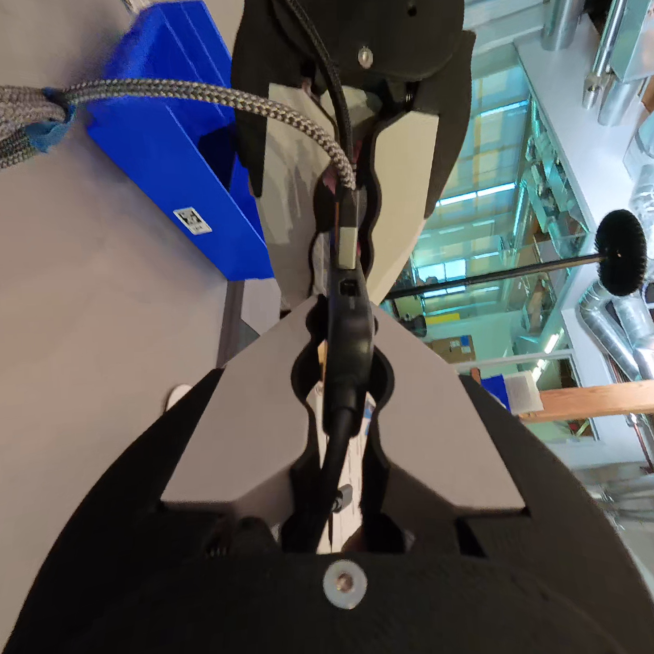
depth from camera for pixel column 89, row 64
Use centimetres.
39.9cm
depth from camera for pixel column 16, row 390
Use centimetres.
27.7cm
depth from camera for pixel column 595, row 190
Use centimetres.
303.8cm
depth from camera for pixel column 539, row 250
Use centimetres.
464.7cm
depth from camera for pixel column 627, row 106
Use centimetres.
308.5cm
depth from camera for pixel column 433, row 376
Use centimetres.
9.1cm
